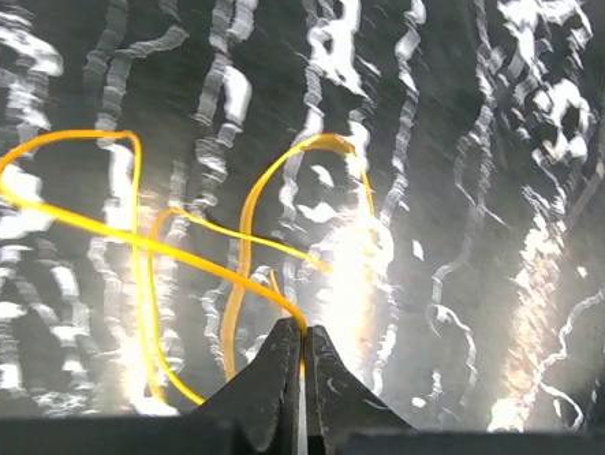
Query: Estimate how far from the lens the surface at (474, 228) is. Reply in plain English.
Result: Somewhere near 307 mm.
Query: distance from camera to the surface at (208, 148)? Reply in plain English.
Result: The depth is 293 mm.
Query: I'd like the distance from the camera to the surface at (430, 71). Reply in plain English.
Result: About 293 mm.
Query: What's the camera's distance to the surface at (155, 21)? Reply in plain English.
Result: The surface at (155, 21) sits about 282 mm away.
